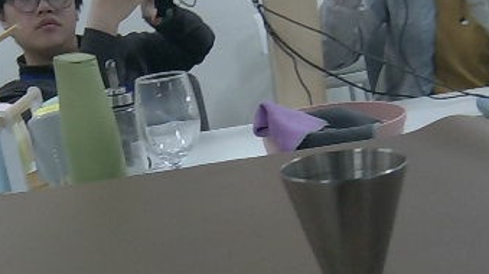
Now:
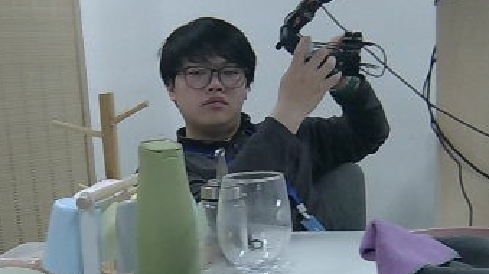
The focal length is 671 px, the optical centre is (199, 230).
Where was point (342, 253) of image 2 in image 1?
[208, 148]
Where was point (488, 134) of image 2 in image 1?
[316, 30]
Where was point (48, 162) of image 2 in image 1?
out of view
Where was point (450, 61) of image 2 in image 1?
out of view
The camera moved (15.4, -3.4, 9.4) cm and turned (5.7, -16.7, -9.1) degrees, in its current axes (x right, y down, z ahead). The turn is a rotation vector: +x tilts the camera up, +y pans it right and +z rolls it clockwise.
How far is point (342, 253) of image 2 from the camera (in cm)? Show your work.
Match in image 1: (208, 148)
Lens distortion: small
With the camera's turn undone = (208, 148) rotated by (-5.7, 16.7, 9.1) degrees = (417, 232)
Shift in x = 417 − 342 = 75 px
Pixels from centre = 417 − 199 = 218 px
Depth = (focal length × move right − pixels from centre × move ahead) / shift = (671 × 15.4 − 218 × 9.4) / 75 = (10333.4 − 2049.2) / 75 = 8284.2 / 75 = 110.5 cm
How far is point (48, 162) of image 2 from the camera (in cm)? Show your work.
Match in image 1: out of view, so can't triangulate
Estimated depth ≈ 204.8 cm
